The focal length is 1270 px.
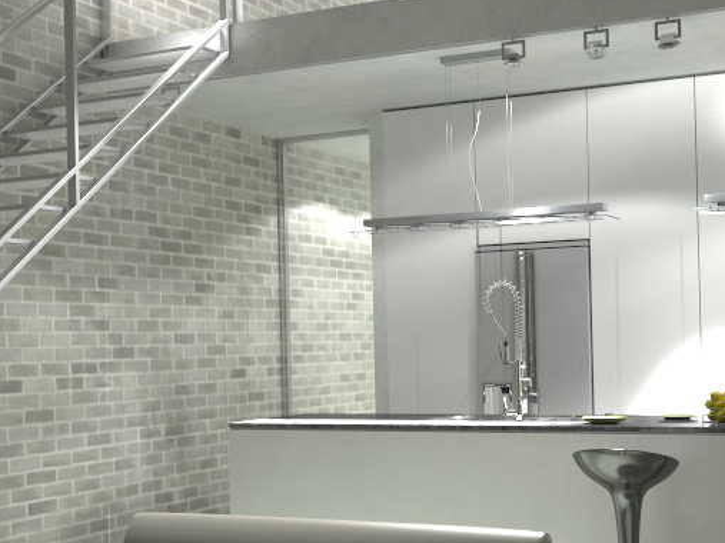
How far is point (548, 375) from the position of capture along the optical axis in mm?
8105

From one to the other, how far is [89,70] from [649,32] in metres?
3.34

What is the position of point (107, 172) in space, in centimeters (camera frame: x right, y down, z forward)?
(-128, -50, 641)

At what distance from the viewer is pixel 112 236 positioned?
7.91 metres

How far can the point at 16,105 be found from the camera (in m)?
7.18

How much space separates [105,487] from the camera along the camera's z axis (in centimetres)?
770

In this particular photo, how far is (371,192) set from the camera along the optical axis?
28.7 ft

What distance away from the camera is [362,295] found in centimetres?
947

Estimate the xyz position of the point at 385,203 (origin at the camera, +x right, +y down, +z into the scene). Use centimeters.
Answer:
(16, -46, 870)

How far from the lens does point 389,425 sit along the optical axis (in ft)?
21.4

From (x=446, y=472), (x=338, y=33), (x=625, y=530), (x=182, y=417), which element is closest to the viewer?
(x=625, y=530)

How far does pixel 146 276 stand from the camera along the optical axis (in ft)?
27.0

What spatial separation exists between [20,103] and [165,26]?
1632mm

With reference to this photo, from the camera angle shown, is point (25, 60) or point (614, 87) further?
point (614, 87)

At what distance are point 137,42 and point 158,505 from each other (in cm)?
295

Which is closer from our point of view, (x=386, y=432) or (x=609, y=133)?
(x=386, y=432)

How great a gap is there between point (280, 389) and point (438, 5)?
12.4ft

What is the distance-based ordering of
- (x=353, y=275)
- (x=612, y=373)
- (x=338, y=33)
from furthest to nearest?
(x=353, y=275), (x=612, y=373), (x=338, y=33)

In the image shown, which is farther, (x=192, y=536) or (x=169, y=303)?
(x=169, y=303)

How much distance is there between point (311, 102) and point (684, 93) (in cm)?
237

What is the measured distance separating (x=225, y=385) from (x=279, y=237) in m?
1.38

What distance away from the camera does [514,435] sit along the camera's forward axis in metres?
6.24

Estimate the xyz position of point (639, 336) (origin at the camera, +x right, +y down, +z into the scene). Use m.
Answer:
(1.72, 0.41, 7.90)
